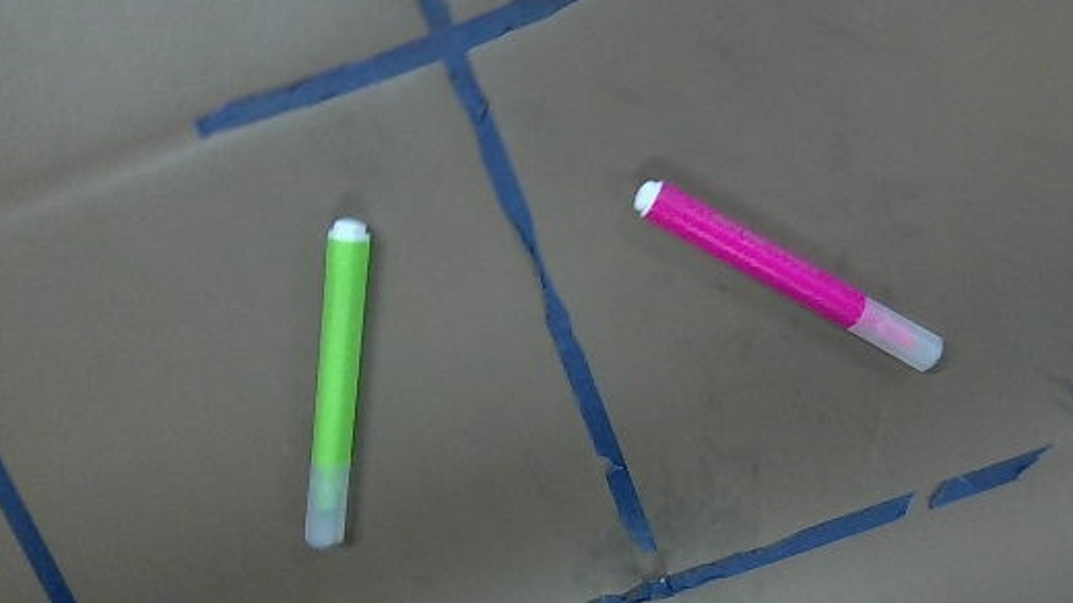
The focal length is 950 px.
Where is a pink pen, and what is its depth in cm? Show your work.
Location: (663, 205)
Edge pixels: (638, 190), (940, 358)
Size in the image = sqrt((940 - 638)**2 + (358 - 190)**2) = 346 px
Physical size ~ 13.5 cm
Distance = focal length * physical size / size in the image = 950 * 13.5 / 346 = 37.1 cm
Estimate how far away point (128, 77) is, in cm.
35.6
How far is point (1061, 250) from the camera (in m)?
0.38
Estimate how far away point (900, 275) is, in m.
0.38
